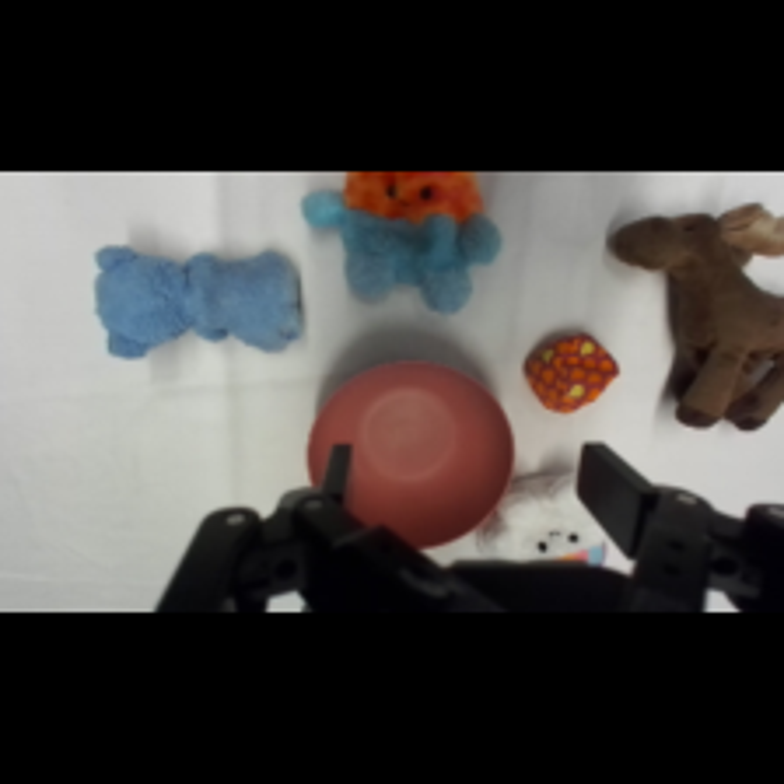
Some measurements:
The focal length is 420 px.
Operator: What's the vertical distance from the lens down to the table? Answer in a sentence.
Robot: The camera is at 39.1 cm.
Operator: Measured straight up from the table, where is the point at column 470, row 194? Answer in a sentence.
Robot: Its height is 5.1 cm.
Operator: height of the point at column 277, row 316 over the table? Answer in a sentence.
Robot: It's 5.0 cm up.
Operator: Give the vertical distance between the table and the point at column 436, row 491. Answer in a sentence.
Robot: It's 1.5 cm up.
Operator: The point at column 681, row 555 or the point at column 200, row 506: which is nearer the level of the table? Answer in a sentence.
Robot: It's the point at column 200, row 506.
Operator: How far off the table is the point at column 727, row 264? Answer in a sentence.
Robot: It's 5.0 cm up.
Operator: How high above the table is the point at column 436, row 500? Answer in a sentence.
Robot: Its height is 2.0 cm.
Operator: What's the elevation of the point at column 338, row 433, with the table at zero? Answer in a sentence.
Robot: It's 2.0 cm up.
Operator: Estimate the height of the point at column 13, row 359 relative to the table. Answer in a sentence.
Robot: It's 0.0 cm up.
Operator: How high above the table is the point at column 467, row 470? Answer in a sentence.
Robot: It's 2.0 cm up.
